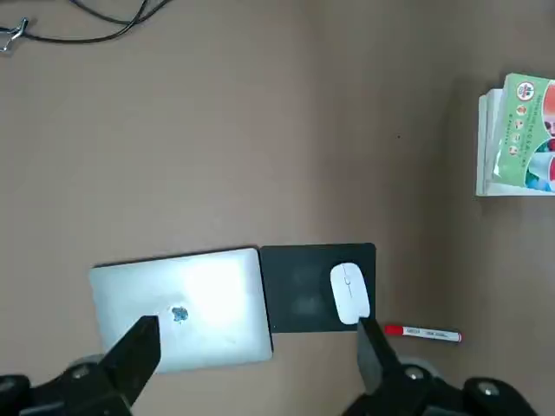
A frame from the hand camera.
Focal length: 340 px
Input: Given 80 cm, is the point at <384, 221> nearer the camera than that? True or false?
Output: True
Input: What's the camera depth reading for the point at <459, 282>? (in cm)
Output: 60.9 cm
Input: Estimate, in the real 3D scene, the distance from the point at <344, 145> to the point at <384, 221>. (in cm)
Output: 15.2 cm
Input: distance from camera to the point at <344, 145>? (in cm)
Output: 58.4 cm
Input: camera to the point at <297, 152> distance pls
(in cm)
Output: 58.5 cm
